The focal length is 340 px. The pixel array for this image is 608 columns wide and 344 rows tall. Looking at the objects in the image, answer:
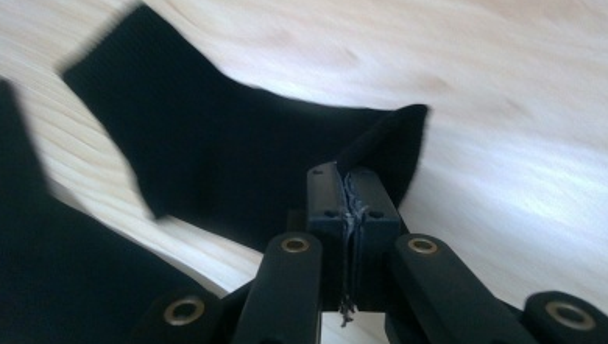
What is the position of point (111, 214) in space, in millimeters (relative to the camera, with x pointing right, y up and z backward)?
(-106, -23, -186)

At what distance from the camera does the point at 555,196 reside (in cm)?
14.7

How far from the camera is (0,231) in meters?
0.193

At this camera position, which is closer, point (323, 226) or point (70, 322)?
point (323, 226)

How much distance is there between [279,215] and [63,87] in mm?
170

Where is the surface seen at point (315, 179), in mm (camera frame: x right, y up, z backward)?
(3, -2, -98)

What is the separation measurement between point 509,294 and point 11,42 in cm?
33.9

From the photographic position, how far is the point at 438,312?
53 mm

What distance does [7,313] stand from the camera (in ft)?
0.588

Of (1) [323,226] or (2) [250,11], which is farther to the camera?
(2) [250,11]

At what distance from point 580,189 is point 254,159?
15.1 cm

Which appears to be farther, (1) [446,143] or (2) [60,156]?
(2) [60,156]

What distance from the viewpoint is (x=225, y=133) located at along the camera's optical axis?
0.613ft

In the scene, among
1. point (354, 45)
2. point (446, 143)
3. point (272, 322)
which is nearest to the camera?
point (272, 322)

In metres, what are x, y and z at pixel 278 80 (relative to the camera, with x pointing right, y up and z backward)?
(-0.014, 0.051, -0.190)

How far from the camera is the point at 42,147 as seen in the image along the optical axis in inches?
8.19

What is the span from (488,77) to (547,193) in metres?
0.062

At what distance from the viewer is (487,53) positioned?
0.561ft

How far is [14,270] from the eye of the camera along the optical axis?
0.609 ft

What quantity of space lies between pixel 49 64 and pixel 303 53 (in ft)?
0.569

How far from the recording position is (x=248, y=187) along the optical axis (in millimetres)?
176

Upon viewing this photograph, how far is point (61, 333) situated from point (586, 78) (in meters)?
0.287

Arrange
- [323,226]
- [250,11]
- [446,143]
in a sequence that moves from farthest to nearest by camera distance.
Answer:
[250,11] > [446,143] > [323,226]
